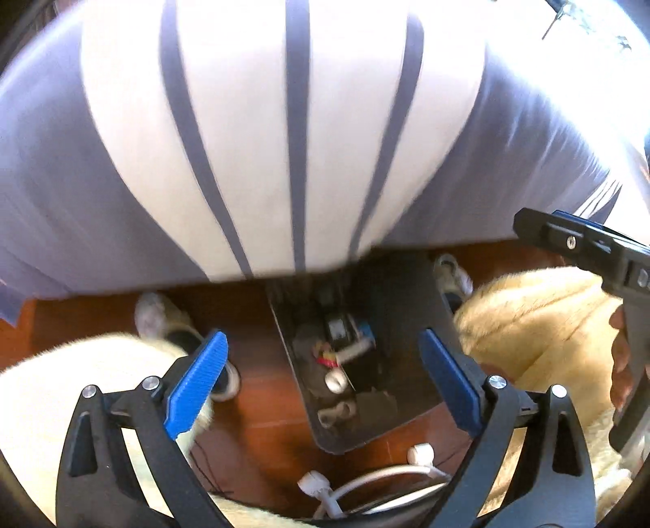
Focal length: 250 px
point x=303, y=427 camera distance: 39cm
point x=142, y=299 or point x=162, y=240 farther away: point x=142, y=299
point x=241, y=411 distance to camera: 38cm
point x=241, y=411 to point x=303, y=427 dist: 12cm
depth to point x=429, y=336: 10cm
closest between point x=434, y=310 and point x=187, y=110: point x=187, y=110
